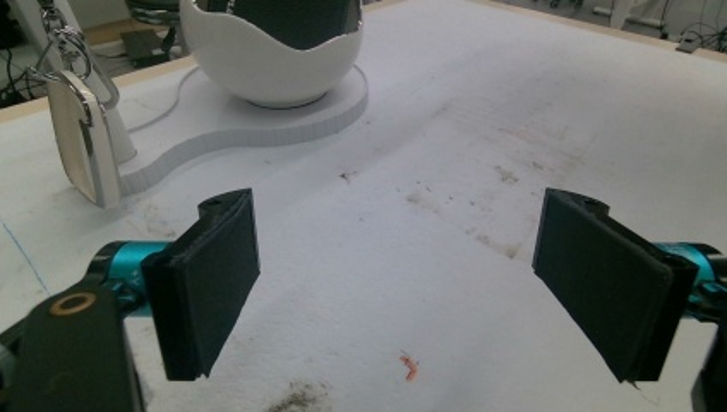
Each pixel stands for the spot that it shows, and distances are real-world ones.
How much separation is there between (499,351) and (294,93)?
220 mm

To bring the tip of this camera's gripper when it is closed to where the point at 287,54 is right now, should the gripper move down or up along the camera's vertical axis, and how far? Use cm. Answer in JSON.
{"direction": "up", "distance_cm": 10.9}

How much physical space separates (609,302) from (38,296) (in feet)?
0.787

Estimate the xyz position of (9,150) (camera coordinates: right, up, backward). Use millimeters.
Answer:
(-261, 41, -273)

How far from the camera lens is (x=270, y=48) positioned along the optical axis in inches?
9.59

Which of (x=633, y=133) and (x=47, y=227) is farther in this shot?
(x=633, y=133)

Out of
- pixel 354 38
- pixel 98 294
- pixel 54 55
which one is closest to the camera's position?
pixel 98 294

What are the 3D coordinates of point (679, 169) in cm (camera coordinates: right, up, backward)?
(24.9, 2.9, -29.0)

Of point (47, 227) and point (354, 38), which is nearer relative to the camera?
point (47, 227)

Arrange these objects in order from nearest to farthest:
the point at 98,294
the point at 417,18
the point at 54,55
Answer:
the point at 98,294 → the point at 54,55 → the point at 417,18

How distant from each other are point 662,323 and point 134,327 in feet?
0.647

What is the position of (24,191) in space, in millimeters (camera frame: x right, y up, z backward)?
(-220, 10, -240)

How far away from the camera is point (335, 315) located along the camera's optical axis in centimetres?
18.3

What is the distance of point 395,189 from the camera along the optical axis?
25.6 centimetres

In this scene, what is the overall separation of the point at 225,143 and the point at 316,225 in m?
0.111

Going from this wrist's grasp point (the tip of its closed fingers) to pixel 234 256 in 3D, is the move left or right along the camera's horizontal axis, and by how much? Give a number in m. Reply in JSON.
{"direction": "left", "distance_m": 0.040}

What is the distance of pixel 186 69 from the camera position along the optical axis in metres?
0.385

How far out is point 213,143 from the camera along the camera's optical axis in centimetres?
27.9

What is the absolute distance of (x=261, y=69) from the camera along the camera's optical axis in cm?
25.6

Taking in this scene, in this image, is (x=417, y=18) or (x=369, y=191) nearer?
(x=369, y=191)

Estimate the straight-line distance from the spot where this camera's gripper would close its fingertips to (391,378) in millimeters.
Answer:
83

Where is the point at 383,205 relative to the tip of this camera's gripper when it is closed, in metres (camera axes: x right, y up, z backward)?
(0.003, 0.008, -0.131)

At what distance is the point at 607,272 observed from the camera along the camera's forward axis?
8.0 cm

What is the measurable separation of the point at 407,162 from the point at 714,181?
9.21 inches

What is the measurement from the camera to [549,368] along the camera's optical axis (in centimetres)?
16.7

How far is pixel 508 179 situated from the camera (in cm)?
27.0

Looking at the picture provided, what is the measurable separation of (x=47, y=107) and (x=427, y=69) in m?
0.366
